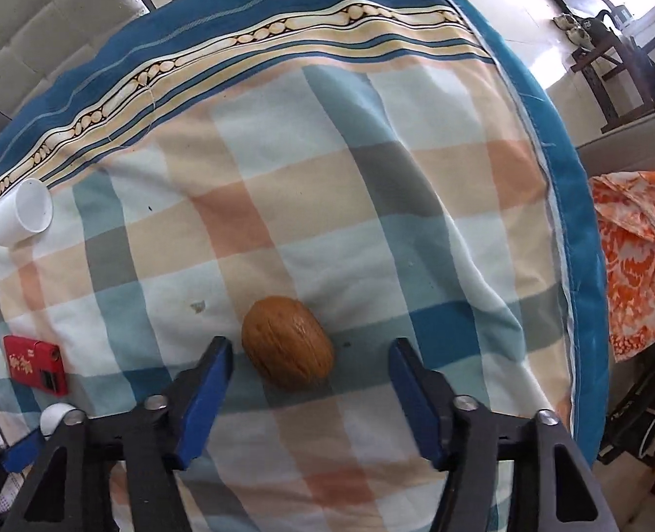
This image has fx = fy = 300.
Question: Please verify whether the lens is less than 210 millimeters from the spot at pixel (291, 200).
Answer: yes

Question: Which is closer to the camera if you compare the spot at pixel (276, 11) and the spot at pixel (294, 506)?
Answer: It's the spot at pixel (276, 11).

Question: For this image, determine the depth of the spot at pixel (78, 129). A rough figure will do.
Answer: That's 109 millimeters.

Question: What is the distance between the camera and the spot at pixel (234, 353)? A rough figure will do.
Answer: 125 millimeters or so.

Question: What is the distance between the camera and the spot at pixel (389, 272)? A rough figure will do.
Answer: About 122 millimeters from the camera.

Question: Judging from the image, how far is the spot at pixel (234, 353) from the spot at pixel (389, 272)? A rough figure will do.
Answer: I get 76 millimeters.

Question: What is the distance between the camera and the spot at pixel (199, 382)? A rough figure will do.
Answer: 81 millimeters or so.

